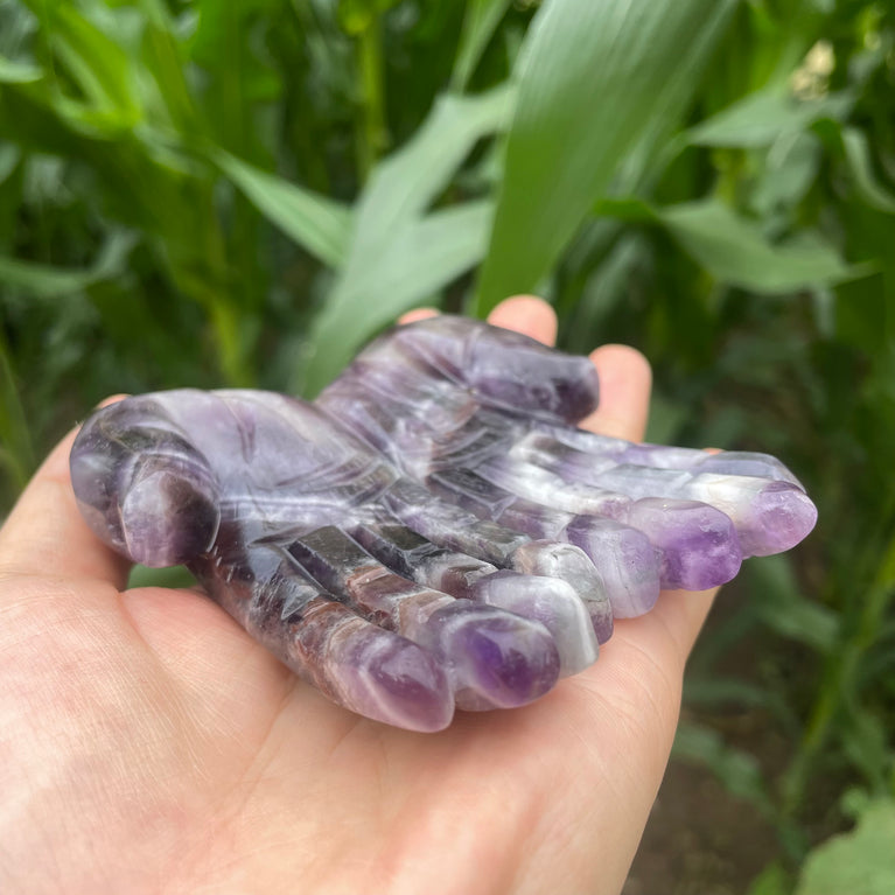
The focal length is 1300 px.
Say which is more distant from the camera: the blurred plant leaf at pixel [405, 230] or the spot at [221, 601]. Return JSON.
=> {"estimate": "blurred plant leaf at pixel [405, 230]"}
Say which is more distant from the camera: the spot at [427, 363] or the spot at [212, 37]. Return JSON.
=> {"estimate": "spot at [212, 37]"}
Estimate the real-world distance between the spot at [212, 37] and the blurred plant leaf at pixel [405, 230]. I need it in centimeters. Return JSON.
=> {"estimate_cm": 11.8}
please estimate depth for the spot at [203, 107]
I need it in centimeters. Return JSON.
=> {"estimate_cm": 59.7}
